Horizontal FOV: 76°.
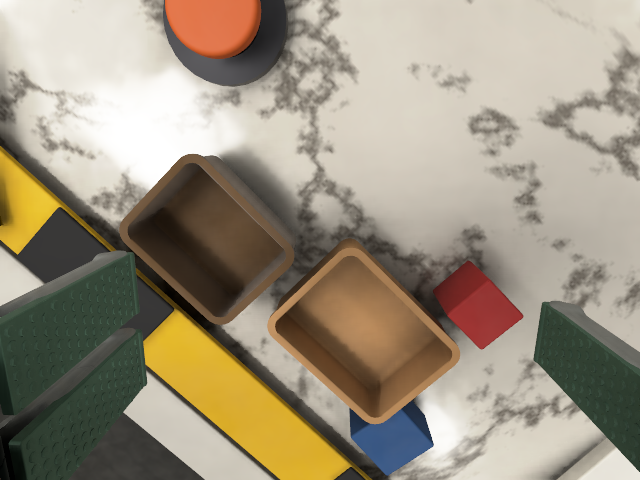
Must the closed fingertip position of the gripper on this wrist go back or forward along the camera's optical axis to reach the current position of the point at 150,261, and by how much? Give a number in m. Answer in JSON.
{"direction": "forward", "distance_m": 0.126}

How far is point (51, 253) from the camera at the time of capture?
1.081 ft

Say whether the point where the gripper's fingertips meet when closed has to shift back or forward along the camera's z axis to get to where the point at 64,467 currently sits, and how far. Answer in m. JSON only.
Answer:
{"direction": "back", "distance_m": 0.044}

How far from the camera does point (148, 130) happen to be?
324 millimetres

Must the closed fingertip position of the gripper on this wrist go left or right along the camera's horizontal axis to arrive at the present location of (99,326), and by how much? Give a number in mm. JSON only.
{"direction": "left", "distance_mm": 84}

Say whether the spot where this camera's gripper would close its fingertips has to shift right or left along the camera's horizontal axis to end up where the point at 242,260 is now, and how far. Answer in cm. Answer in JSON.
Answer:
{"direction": "left", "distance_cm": 7.1}

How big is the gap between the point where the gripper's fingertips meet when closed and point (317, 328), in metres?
0.190

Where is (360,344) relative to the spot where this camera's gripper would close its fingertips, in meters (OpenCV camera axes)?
(0.029, 0.055, 0.187)

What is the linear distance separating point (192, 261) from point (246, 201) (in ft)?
0.293

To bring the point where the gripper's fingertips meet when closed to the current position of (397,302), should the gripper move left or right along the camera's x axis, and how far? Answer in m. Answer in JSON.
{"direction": "right", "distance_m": 0.059}

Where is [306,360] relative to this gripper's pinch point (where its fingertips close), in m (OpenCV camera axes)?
(-0.017, 0.057, 0.146)

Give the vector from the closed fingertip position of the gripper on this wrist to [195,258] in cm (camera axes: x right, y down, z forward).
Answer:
(-11.1, -2.0, 17.2)

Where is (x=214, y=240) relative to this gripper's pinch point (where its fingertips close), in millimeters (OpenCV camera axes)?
(-94, -35, 169)

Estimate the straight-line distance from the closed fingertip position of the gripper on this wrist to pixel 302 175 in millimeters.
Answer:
180

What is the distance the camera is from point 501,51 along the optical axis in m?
0.301

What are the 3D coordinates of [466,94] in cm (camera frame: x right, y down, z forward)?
(11.0, -10.9, 30.9)

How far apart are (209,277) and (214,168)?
103mm

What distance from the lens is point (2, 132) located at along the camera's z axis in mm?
329

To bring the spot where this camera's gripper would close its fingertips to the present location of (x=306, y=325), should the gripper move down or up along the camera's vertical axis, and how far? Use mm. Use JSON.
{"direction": "down", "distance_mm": 38}

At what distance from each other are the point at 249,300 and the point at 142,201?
10.2cm
